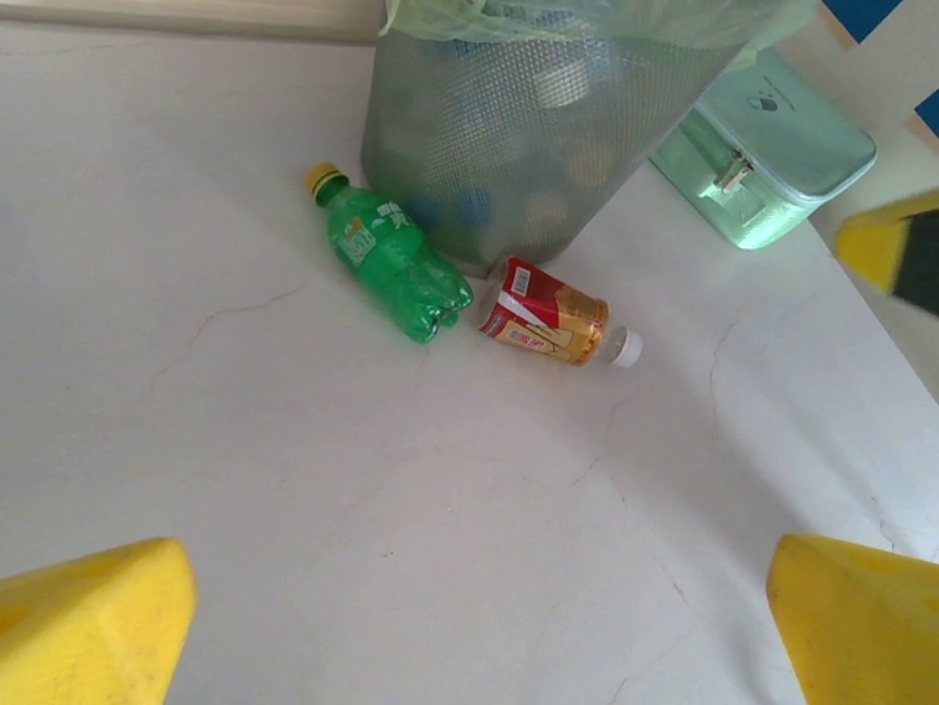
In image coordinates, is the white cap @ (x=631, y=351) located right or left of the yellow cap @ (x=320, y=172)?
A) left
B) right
B
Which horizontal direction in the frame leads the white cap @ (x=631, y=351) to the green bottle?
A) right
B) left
B
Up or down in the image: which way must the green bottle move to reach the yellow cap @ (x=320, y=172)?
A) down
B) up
B
